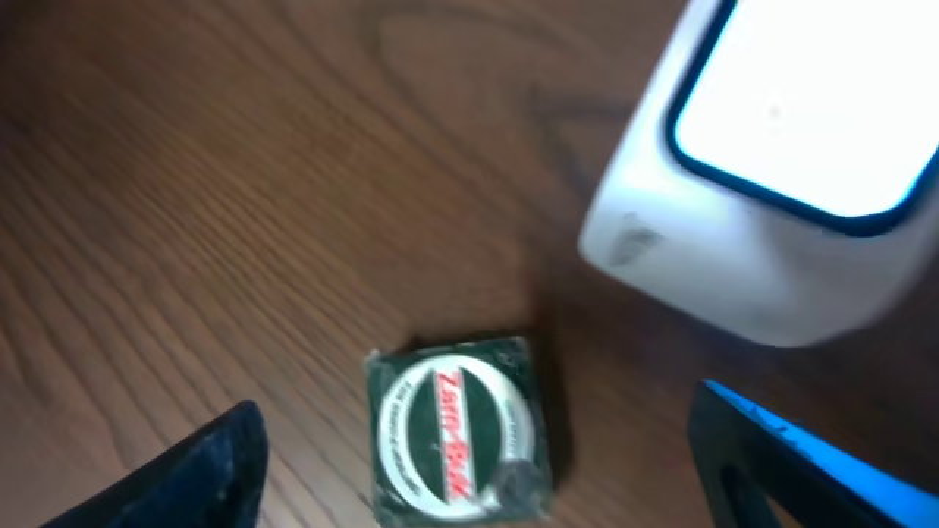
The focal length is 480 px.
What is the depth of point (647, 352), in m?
0.191
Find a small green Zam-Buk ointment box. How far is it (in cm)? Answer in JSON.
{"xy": [461, 470], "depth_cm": 16.7}
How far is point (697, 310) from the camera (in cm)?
17.5
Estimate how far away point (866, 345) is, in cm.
18.1
